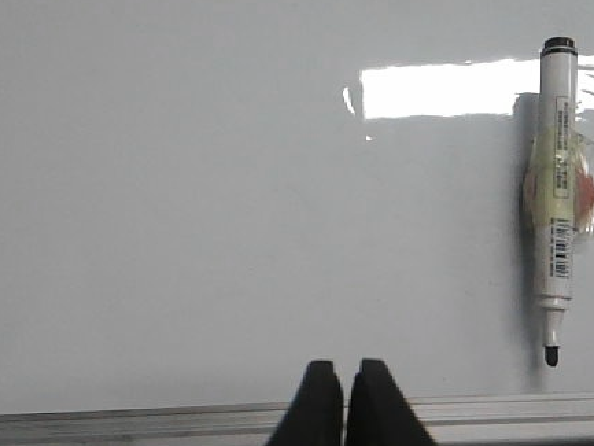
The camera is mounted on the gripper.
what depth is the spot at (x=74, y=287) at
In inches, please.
11.5 in from the camera.
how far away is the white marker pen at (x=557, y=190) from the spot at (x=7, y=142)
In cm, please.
I'd say 23.9 cm.
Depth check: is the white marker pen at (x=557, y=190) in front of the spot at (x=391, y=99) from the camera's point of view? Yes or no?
Yes.
